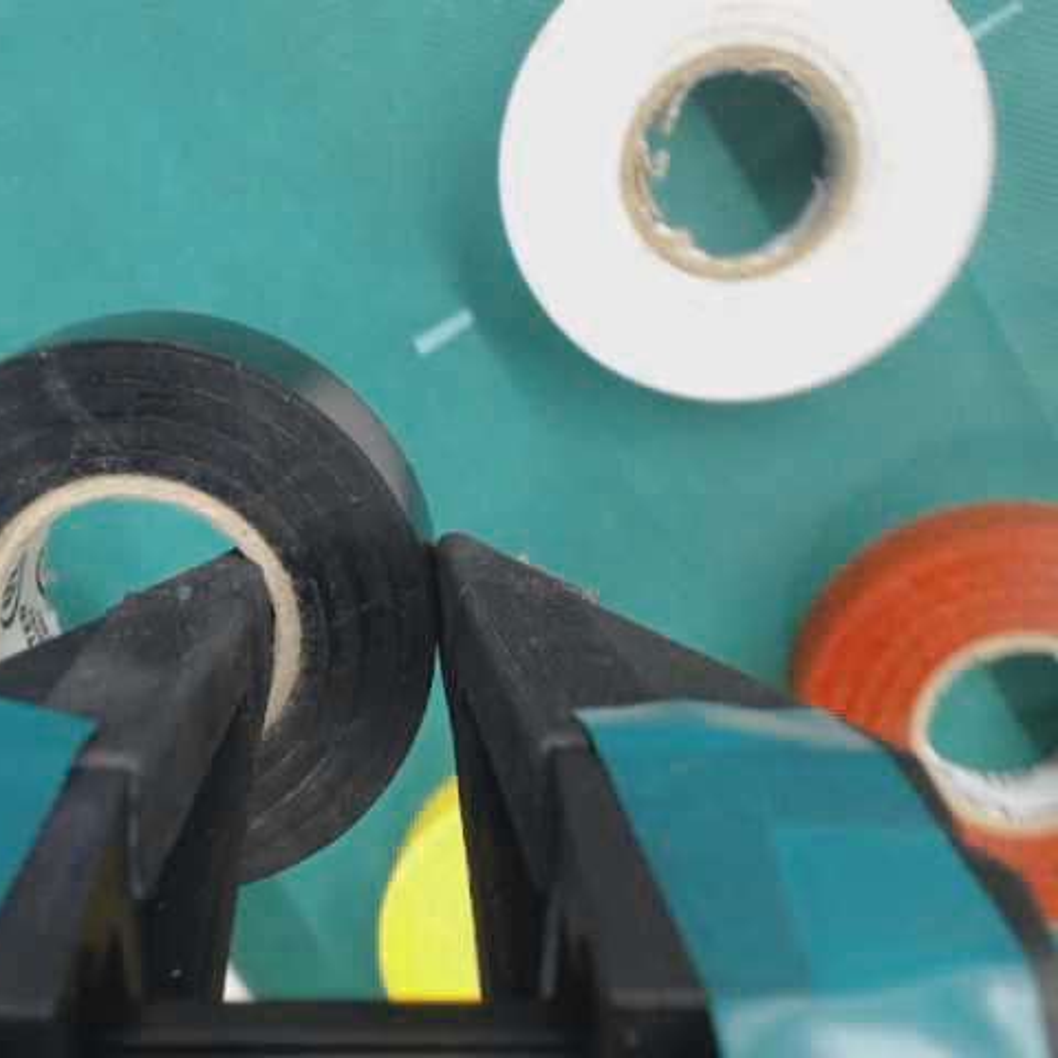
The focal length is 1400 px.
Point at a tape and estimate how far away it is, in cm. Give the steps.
Location: (776, 320)
Edges: (501, 200), (986, 200)
Span in the image = 986 - 501 = 485 px
True span: about 7.7 cm
Depth = focal length * true span / span in the image = 1400 * 7.7 / 485 = 22.2 cm
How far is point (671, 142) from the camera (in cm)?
24.4
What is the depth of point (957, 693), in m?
0.26
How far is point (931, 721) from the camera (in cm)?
26.0
